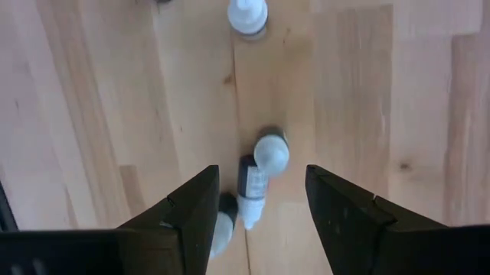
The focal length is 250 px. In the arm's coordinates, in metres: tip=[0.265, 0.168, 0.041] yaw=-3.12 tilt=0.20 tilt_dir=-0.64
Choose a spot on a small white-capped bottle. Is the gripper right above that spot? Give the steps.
Small white-capped bottle: pixel (247, 11)
Where the gripper would land: (268, 171)
Error right in the image ≈ -0.009 m
Error up in the image ≈ 0.070 m
Image right, in the arm's axes = (cos(yaw), sin(yaw)) = (cos(-3.12), sin(-3.12)) = (-1.000, -0.022)
Image up, in the arm's axes = (-sin(yaw), cos(yaw)) = (0.022, -1.000)
Move = error right · image right + error up · image up = -0.009 · (-1.000, -0.022) + 0.070 · (0.022, -1.000) = (0.011, -0.070) m
Goal = tip + move = (0.265, 0.168) + (0.011, -0.070) = (0.276, 0.098) m
Distance to move = √(0.011² + (-0.070)²) = 0.071 m
Lined up (within 0.02 m)? 0.071 ≥ 0.02, so no
